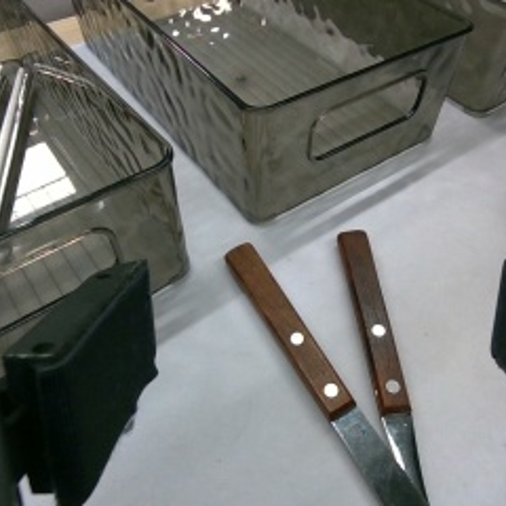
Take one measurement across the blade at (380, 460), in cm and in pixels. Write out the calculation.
True size ~ 1.3 cm
Edge pixels: (363, 473), (391, 453)
Size in pixels = sqrt((391 - 363)**2 + (473 - 453)**2) = 34 px
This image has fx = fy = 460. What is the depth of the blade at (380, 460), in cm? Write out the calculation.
Distance from the camera = focal length * true size / size in pixels = 460 * 1.3 / 34 = 17.6 cm
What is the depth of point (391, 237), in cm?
25.4
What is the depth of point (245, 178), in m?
0.232
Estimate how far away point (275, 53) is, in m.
0.369
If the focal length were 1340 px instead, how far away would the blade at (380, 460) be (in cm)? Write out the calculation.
Distance from the camera = focal length * true size / size in pixels = 1340 * 1.3 / 34 = 51.2 cm
